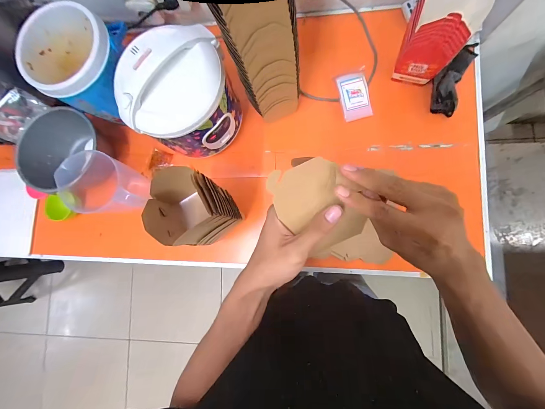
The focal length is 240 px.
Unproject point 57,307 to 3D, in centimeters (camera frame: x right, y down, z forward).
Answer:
(-146.5, 70.2, 163.4)

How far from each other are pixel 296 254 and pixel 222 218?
0.276m

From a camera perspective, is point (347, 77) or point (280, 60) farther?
point (347, 77)

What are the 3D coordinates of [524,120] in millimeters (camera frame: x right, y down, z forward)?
(1171, -389, 1117)

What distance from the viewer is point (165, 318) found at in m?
1.731

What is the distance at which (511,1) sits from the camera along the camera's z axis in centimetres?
57.2

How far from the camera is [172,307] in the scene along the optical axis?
1776mm

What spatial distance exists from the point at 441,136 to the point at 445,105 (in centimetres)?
15.7

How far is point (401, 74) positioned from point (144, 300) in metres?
1.847

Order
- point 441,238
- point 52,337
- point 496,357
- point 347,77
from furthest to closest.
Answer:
point 52,337, point 347,77, point 496,357, point 441,238

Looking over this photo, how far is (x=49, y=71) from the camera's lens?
0.597 metres

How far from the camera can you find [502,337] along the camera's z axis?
0.273m

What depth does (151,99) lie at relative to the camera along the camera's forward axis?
0.523m

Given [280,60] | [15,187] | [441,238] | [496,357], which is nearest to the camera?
[441,238]

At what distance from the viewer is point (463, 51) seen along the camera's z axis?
62.3 cm

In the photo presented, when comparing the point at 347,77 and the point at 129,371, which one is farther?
the point at 129,371

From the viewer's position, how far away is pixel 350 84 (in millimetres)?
658

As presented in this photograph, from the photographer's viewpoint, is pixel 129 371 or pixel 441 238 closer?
pixel 441 238

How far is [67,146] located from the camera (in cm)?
73.8

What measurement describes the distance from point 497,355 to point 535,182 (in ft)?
4.400

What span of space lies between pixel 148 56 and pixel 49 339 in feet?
6.846

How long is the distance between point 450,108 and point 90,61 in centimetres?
85.6

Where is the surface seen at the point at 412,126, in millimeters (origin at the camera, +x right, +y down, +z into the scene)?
(458, -256, 786)
